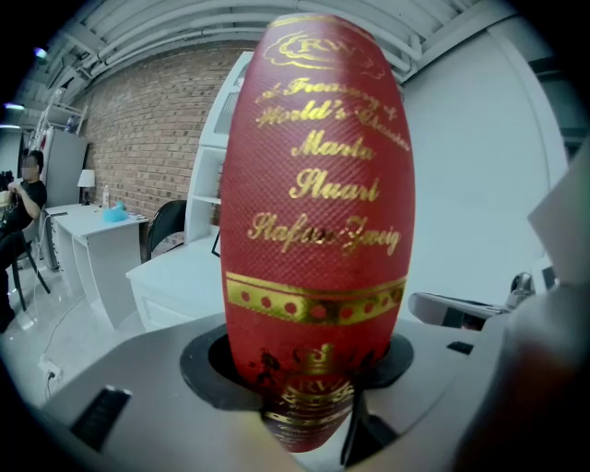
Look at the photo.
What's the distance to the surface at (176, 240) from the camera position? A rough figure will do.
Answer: In camera coordinates, the surface at (176, 240) has a depth of 0.69 meters.
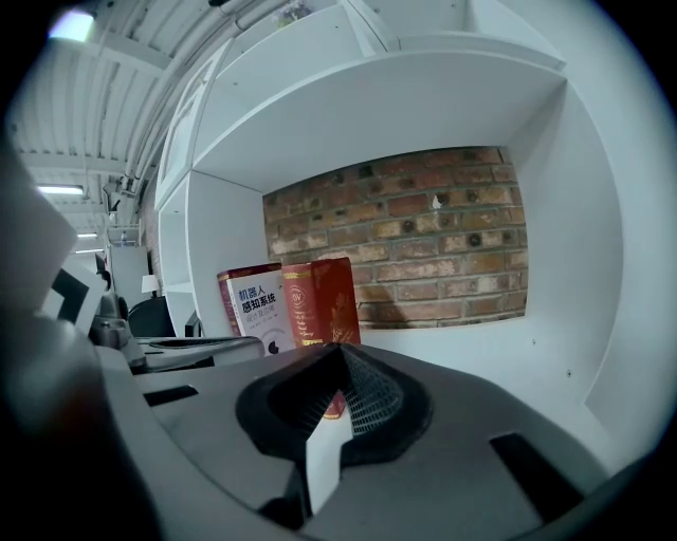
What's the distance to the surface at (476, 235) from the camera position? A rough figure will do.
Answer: In camera coordinates, the surface at (476, 235) has a depth of 0.34 meters.
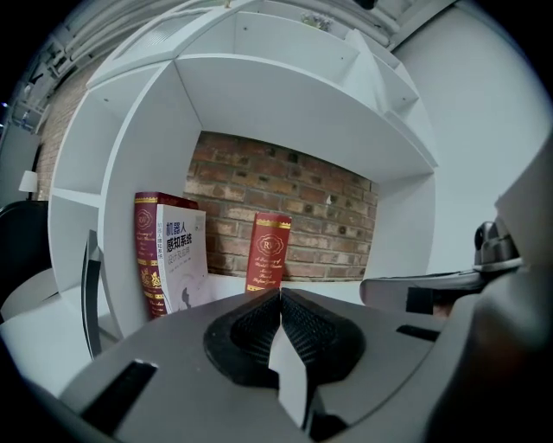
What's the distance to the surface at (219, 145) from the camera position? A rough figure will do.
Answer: In camera coordinates, the surface at (219, 145) has a depth of 0.40 meters.
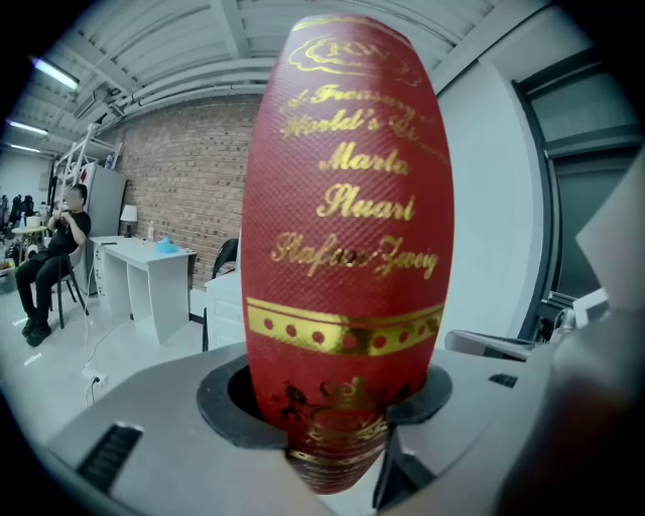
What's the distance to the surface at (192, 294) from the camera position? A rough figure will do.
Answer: In camera coordinates, the surface at (192, 294) has a depth of 1.34 meters.
